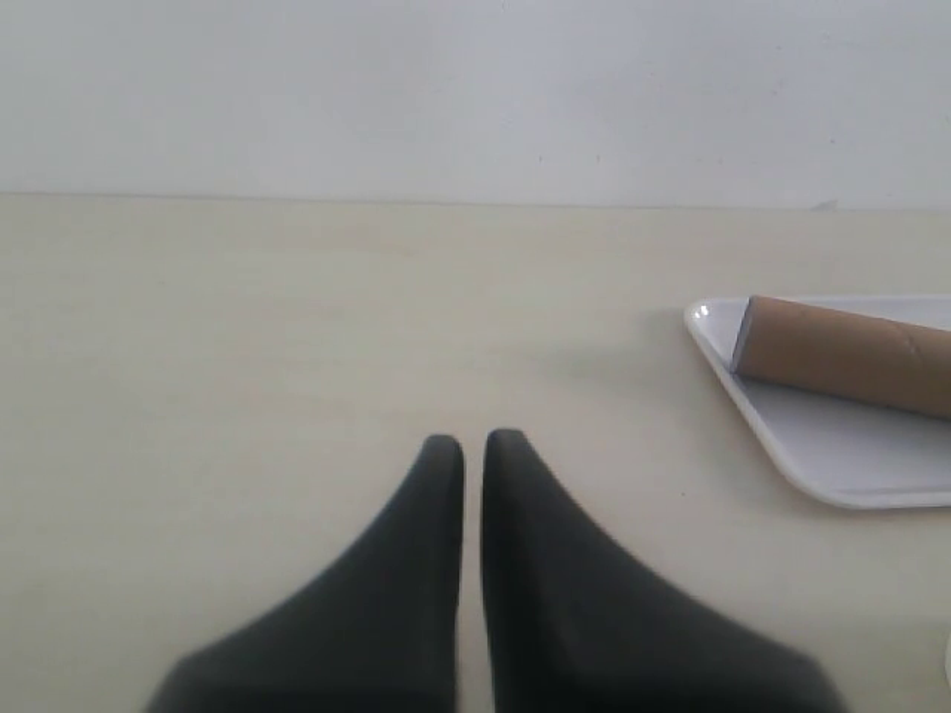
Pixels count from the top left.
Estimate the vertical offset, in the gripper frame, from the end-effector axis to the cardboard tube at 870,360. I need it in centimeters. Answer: Go 9.0 centimeters down.
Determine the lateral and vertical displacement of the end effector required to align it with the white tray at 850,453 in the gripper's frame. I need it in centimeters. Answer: Move the gripper 20.0 centimeters right and 13.2 centimeters down.
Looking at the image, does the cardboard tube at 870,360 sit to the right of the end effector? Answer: Yep
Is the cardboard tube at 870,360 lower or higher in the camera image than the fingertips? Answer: The cardboard tube at 870,360 is higher in the camera image.
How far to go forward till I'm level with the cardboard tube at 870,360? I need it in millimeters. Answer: Approx. 274 millimeters.
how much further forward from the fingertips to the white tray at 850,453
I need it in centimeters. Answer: Approx. 24.5 centimeters.
